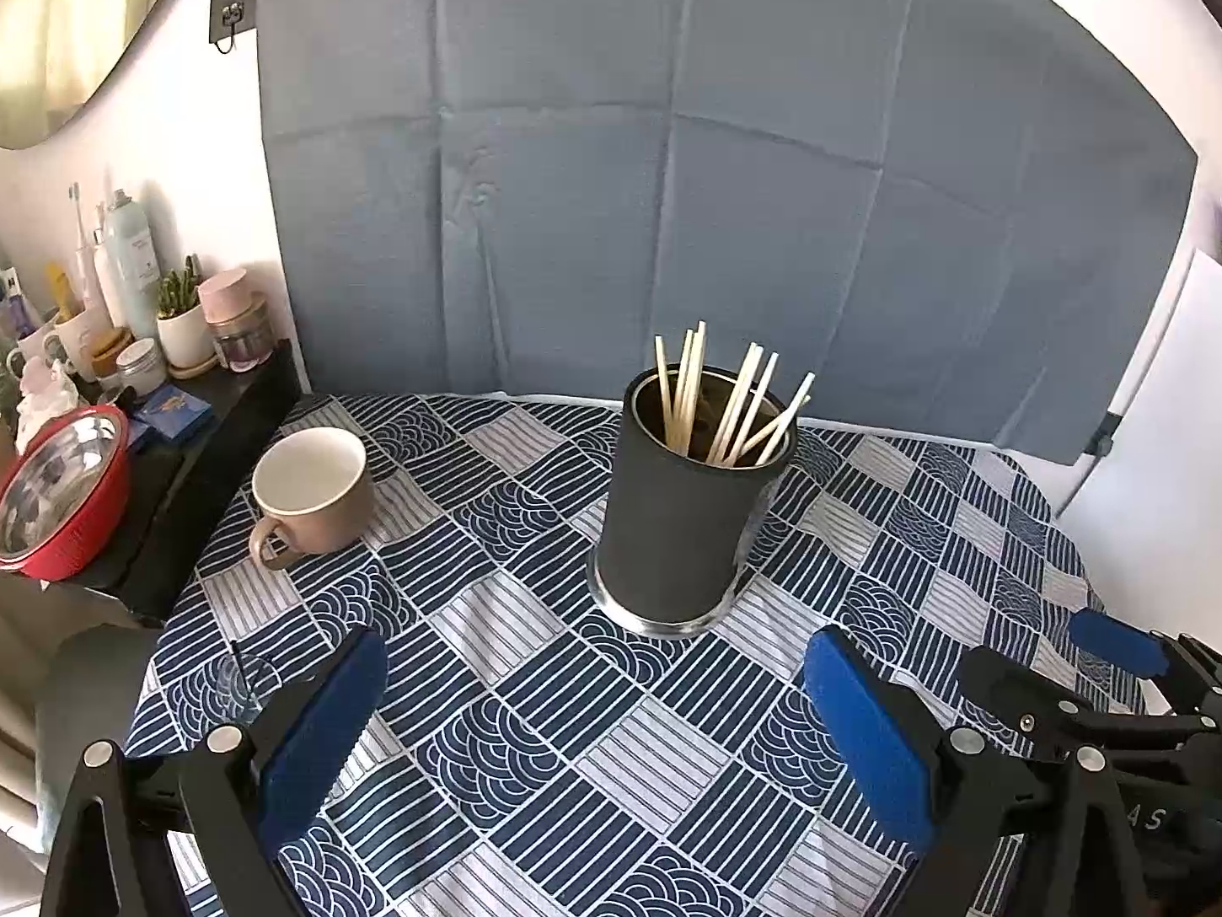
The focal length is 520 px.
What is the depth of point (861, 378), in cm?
53.8
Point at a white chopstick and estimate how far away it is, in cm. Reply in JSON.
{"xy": [765, 378], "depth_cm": 32.2}
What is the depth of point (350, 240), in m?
0.433
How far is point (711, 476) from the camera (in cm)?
27.1
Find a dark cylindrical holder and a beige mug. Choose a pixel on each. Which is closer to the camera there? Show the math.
Dark cylindrical holder: pixel (681, 519), depth ≈ 29.6 cm
Beige mug: pixel (311, 485), depth ≈ 39.7 cm
Depths: 29.6 < 39.7
Closer: dark cylindrical holder
